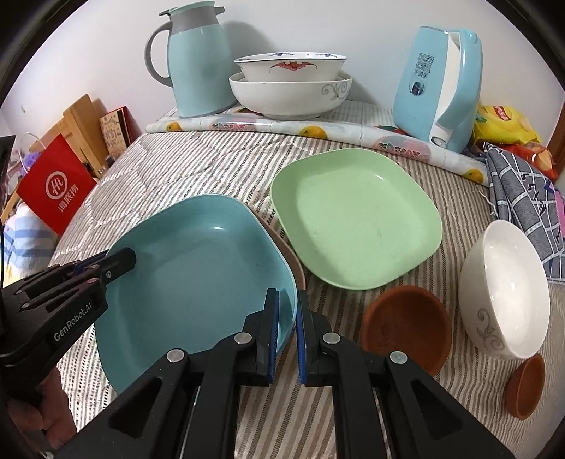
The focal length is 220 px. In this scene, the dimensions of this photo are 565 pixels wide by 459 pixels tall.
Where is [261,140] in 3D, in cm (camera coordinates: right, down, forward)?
(-3.5, -13.8, 27.8)

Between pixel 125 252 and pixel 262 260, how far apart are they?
11.3 cm

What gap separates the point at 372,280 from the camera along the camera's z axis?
167 mm

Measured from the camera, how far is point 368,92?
0.34 m

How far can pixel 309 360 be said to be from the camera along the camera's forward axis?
70 mm

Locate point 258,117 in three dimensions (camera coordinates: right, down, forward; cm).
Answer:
(-4.3, -18.6, 28.8)

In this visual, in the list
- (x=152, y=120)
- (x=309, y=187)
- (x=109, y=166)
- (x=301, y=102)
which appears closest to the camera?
(x=309, y=187)

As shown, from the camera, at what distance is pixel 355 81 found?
0.33 meters

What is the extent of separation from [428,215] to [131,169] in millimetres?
417

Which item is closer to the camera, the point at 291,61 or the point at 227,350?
the point at 227,350

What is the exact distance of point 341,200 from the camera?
0.701 feet

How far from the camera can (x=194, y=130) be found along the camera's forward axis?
0.31 meters

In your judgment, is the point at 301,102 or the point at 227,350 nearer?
the point at 227,350

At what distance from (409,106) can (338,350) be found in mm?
342

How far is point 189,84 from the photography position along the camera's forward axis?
283mm

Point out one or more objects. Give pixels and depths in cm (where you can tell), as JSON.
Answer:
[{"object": "pink plate", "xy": [288, 254]}, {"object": "blue plate", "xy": [198, 268], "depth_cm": 15.5}, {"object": "striped cloth", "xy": [170, 166], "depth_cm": 26.6}, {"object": "green plate", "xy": [357, 219], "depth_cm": 20.0}]

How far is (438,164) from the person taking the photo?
0.23 m

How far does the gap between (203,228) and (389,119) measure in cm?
36.1
